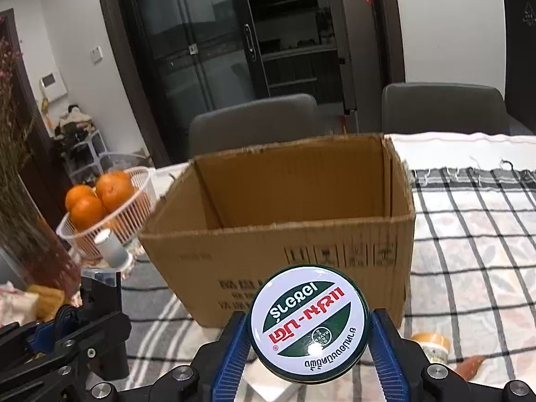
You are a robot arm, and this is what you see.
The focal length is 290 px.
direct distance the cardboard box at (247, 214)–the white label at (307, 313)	29.3 cm.
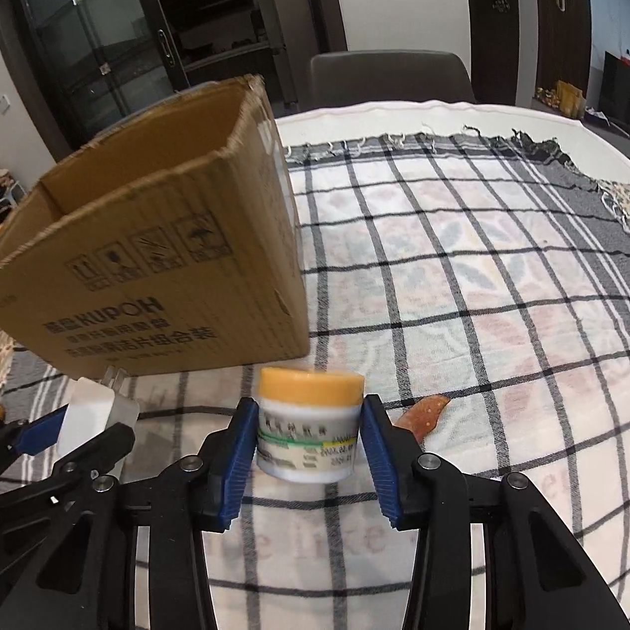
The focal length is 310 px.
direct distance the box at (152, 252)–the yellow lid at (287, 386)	7.6 cm.
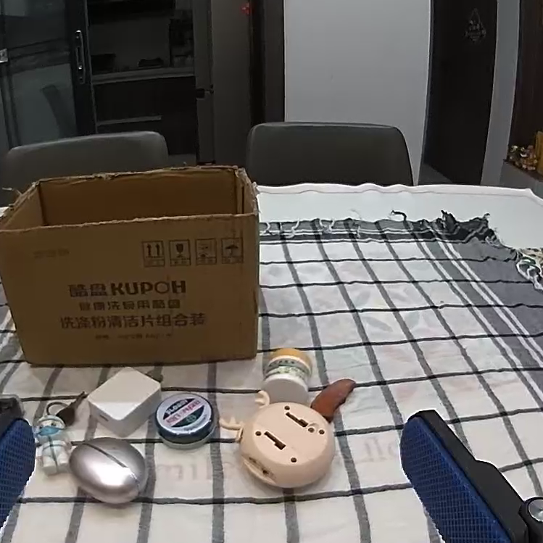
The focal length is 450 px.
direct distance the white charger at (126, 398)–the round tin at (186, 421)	5.5 cm.
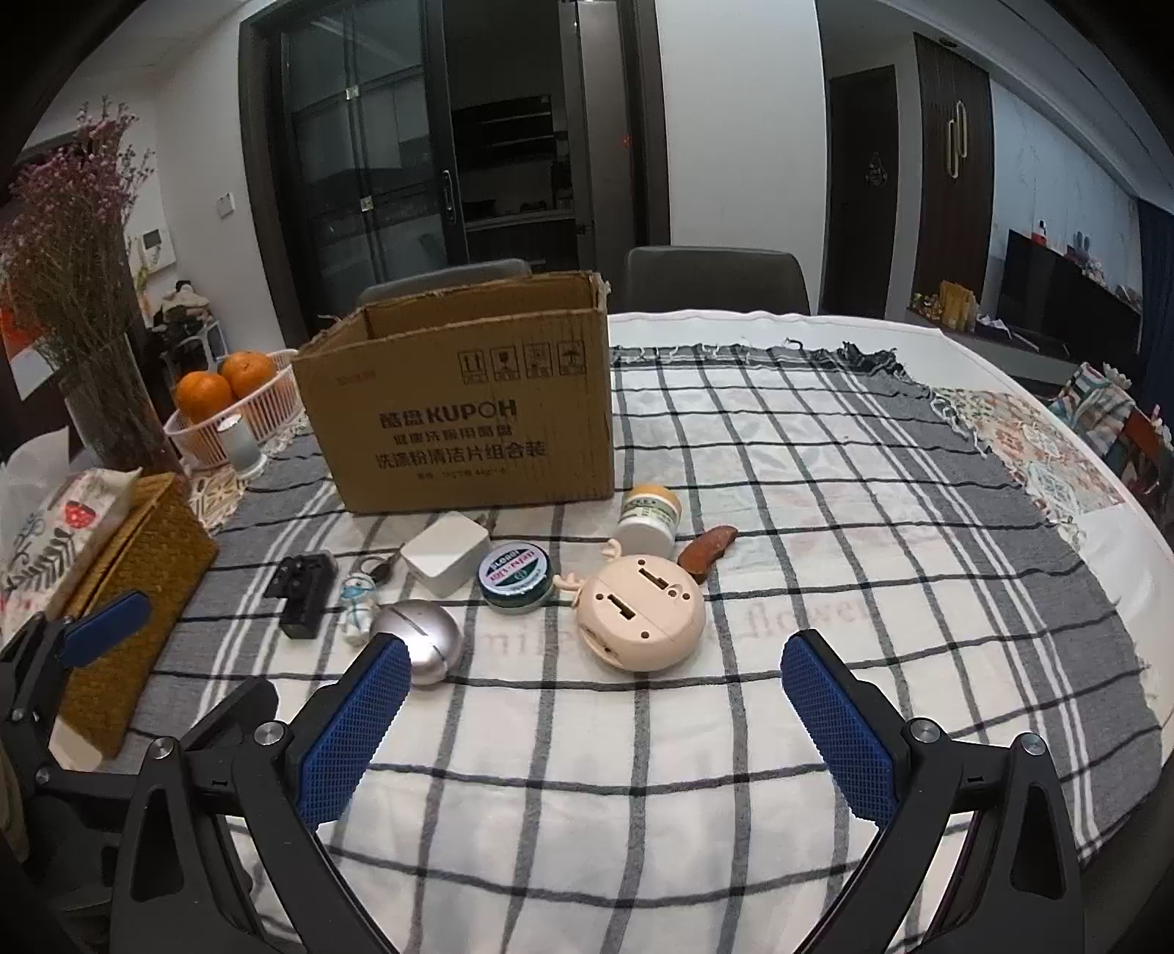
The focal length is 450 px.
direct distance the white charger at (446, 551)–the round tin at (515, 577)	5.5 cm.
